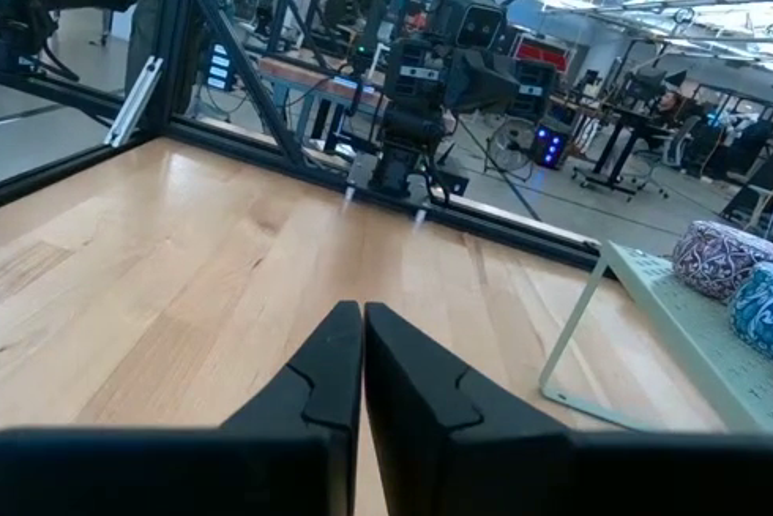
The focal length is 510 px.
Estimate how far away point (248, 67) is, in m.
0.707
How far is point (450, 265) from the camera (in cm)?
61.9
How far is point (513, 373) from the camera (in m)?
0.441
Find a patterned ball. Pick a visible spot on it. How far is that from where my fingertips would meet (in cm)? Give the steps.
Where the fingertips would meet: pixel (367, 324), depth ≈ 10.9 cm
Patterned ball: pixel (718, 253), depth ≈ 32.1 cm
Ahead = object depth − fingertip depth = 32.1 − 10.9 = 21.2 cm
Right of the fingertips ≈ 24.3 cm
Down from the fingertips ≈ -0.8 cm
Total distance = √(ahead² + right² + down²) = √(21.2² + 24.3² + (-0.8)²) = 32.3 cm
